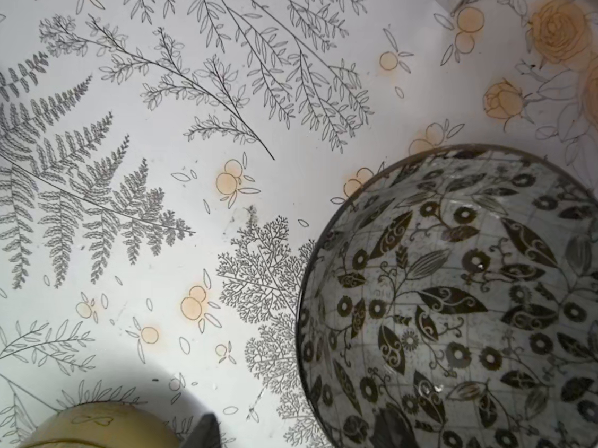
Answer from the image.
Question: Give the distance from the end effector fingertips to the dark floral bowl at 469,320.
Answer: 0.107 m

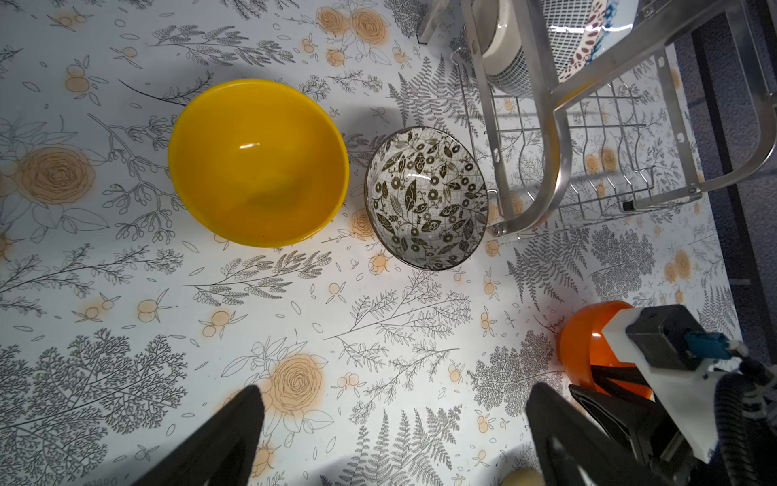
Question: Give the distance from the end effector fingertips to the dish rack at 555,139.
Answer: 0.174 m

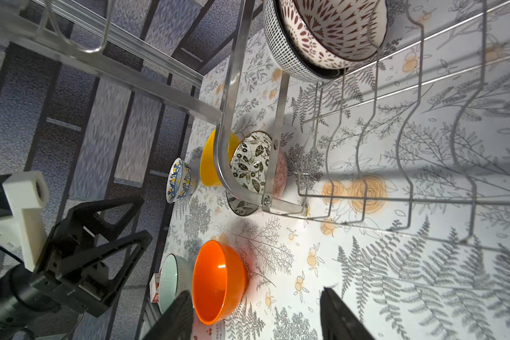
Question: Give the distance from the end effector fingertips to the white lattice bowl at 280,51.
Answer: 0.194 m

